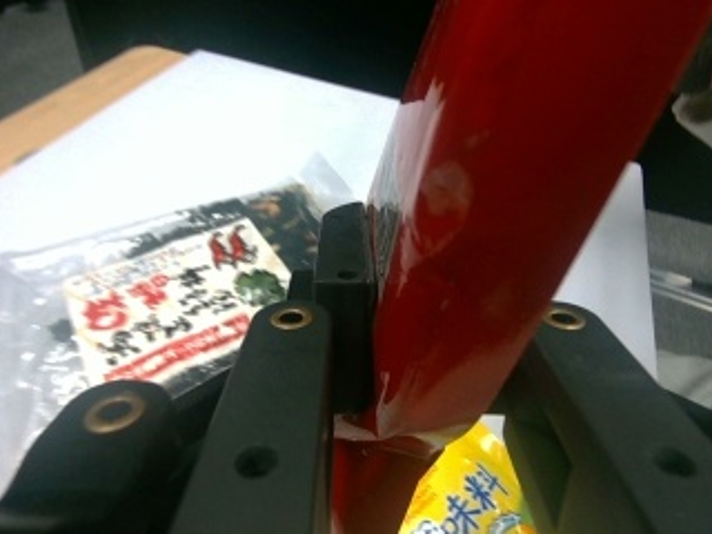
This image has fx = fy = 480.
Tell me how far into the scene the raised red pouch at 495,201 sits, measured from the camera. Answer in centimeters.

It's 5.3 centimeters away.

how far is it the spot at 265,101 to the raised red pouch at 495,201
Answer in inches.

Roughly 19.3 inches in a straight line.

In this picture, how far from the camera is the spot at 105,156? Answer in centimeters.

41.5 centimeters, roughly.

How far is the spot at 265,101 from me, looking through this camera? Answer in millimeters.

The camera is 502 millimeters from the spot at 265,101.

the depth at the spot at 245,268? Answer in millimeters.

Estimated at 299 millimeters.

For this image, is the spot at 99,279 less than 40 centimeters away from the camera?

Yes.

